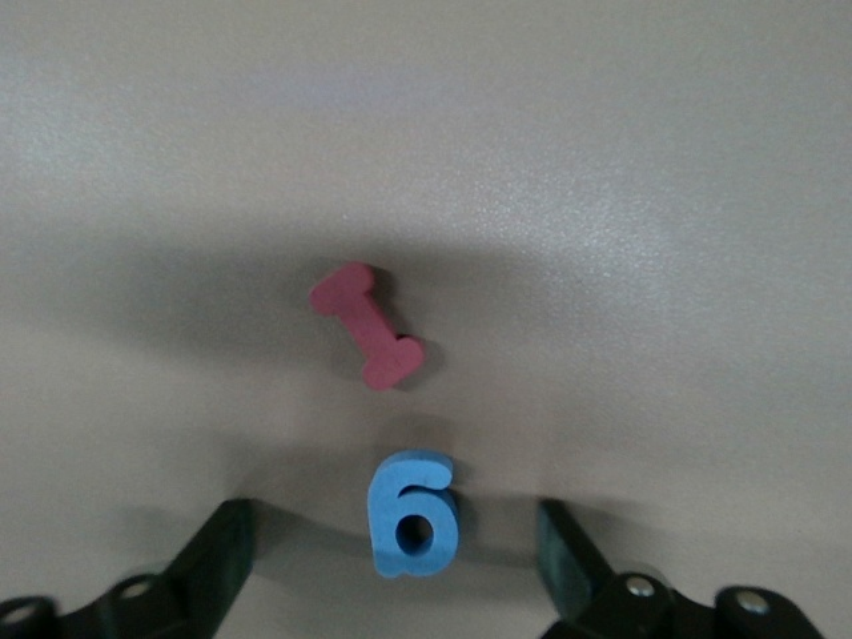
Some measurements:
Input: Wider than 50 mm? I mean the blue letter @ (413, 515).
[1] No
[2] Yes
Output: [1]
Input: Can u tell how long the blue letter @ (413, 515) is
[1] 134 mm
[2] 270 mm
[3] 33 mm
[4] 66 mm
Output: [3]
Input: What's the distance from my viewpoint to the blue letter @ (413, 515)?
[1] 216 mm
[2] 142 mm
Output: [2]
